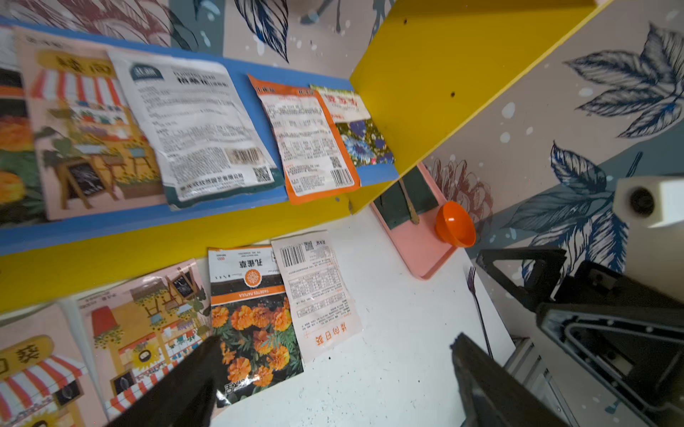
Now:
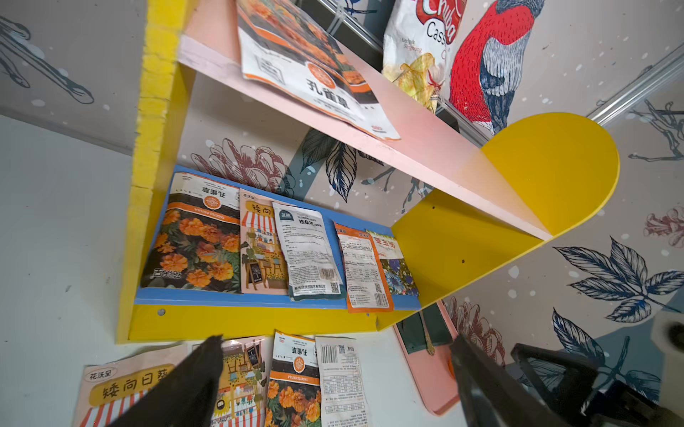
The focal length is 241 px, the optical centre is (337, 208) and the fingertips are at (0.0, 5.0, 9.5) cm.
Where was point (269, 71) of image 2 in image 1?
out of view
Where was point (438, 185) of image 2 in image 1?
out of view
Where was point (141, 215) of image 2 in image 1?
out of view
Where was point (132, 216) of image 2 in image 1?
out of view
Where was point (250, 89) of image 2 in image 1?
out of view
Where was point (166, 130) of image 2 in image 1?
out of view
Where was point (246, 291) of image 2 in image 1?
[65, 215]
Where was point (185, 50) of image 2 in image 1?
out of view
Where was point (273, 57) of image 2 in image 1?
out of view
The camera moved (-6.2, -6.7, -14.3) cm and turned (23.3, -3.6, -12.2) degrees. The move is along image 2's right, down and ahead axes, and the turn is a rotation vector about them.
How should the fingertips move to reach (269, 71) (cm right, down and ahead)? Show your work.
Match in image 1: out of view, so can't triangulate
Depth ≈ 11.8 cm
Right of the camera ≈ -3.3 cm
Down from the camera ≈ -6.3 cm
From the fingertips = (right, down, depth) - fingertips = (-3.3, -6.3, 11.8) - (0.0, 5.0, 9.5) = (-3.3, -11.3, 2.3) cm
If I closed now, would that point be between the fingertips? no
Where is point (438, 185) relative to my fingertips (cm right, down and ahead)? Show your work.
Match in image 1: out of view, so can't triangulate
Depth ≈ 21.2 cm
Right of the camera = (x - centre x) * depth / focal length = (438 - 337) * 21.2 / 241 = 8.9 cm
Down from the camera = (y - centre y) * depth / focal length = (185 - 208) * 21.2 / 241 = -2.0 cm
From the fingertips = (right, down, depth) - fingertips = (8.9, -2.0, 21.2) - (0.0, 5.0, 9.5) = (8.9, -7.0, 11.7) cm
If I closed now, would that point be between the fingertips? no
